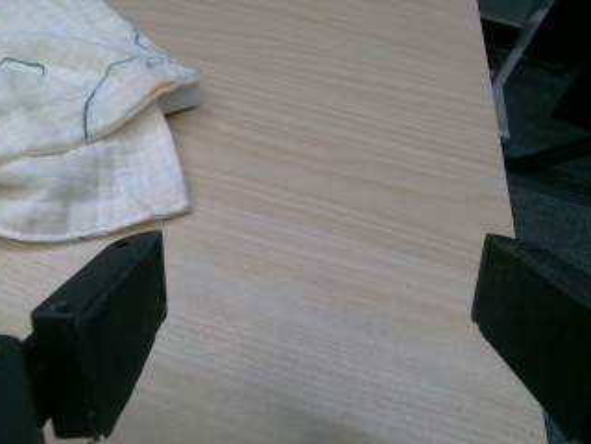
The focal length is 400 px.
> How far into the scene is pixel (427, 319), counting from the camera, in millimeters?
165 millimeters
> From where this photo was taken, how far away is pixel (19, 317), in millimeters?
136 millimeters
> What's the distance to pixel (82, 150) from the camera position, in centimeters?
17.5 centimeters
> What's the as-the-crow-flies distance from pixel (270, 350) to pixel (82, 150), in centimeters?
12.0 centimeters
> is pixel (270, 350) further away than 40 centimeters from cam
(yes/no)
no
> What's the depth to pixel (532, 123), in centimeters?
133.5 centimeters
